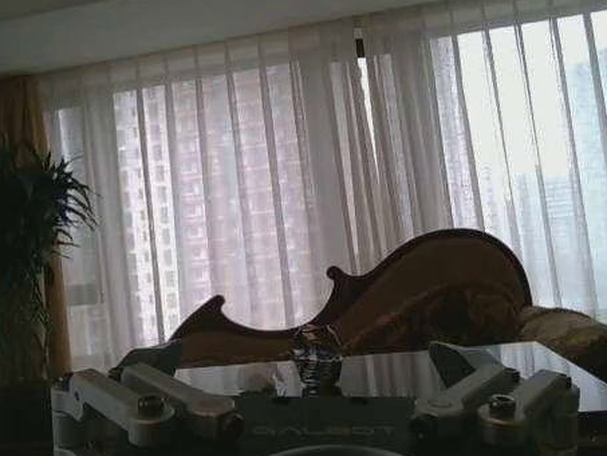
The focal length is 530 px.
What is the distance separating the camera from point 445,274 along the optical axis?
2.196 metres

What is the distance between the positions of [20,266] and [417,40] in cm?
236.4

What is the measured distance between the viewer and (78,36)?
2588 millimetres

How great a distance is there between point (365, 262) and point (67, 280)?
70.14 inches

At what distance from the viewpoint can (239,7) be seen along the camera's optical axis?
252.3cm

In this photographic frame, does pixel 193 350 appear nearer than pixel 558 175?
Yes

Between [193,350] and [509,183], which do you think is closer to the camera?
[193,350]

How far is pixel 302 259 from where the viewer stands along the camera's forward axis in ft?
9.636

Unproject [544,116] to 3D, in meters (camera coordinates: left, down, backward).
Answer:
(-1.280, -0.596, -2.826)

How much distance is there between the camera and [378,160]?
2929 mm

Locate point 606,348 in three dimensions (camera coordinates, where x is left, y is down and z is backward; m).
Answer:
(-0.762, 0.303, -1.340)

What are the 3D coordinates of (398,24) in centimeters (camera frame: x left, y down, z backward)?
(-53.1, -114.0, -295.6)

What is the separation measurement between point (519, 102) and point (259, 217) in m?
1.541

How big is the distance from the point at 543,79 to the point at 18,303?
9.593 ft

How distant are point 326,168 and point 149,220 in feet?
3.530

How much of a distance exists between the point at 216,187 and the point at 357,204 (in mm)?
810

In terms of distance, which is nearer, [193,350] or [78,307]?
[193,350]

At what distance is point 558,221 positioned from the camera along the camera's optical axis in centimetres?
278.4

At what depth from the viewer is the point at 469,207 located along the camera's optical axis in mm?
2857

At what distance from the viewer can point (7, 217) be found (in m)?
2.313

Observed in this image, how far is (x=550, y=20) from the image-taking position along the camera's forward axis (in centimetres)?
284.5
